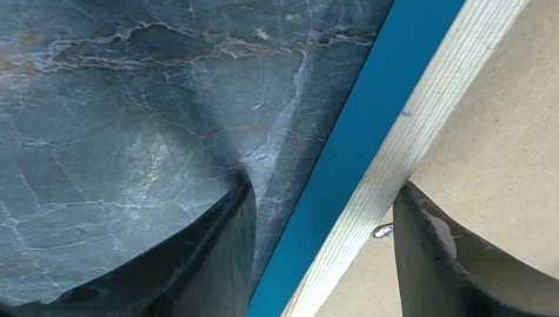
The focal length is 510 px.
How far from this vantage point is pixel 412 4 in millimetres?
103

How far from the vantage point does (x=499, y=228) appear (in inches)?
7.50

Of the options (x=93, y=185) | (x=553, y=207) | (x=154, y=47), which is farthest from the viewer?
(x=553, y=207)

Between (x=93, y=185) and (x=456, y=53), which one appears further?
(x=93, y=185)

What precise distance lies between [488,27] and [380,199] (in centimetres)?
5.6

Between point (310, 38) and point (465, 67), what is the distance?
3.5cm

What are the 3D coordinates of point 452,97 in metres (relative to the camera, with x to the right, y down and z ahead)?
(0.040, -0.014, 0.113)

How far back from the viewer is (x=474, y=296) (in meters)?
0.066

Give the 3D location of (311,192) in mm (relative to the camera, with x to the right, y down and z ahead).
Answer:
(10, 10, 151)

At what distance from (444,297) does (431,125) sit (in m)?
0.052

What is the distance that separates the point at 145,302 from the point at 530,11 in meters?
0.100

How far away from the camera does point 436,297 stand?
83mm

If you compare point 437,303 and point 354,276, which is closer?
point 437,303

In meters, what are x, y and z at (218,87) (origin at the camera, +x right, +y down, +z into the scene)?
(-0.014, -0.016, 0.117)

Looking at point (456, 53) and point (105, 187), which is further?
point (105, 187)

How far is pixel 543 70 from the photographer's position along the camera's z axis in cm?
12.7

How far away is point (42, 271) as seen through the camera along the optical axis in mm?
158

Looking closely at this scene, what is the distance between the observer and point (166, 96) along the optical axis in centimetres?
11.6

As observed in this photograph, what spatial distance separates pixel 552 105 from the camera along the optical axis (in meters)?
0.140

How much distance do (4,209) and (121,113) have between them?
4.2cm

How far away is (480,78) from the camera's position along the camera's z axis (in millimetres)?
124

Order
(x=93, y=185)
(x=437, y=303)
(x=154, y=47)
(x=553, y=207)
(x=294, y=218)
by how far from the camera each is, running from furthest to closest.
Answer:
(x=553, y=207) → (x=294, y=218) → (x=93, y=185) → (x=154, y=47) → (x=437, y=303)
